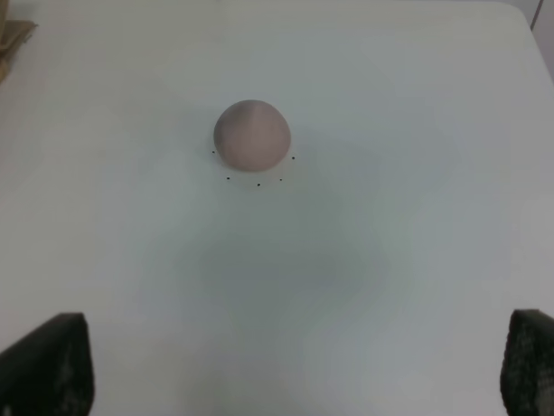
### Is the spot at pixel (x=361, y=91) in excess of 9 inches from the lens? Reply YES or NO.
YES

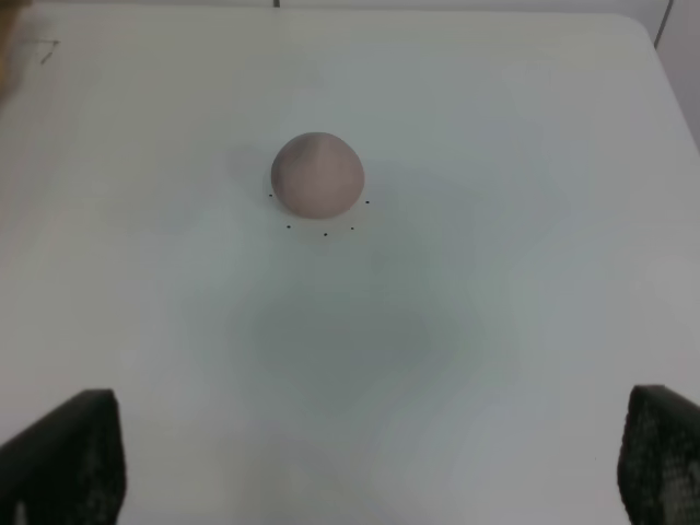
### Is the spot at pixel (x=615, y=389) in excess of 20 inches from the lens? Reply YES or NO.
NO

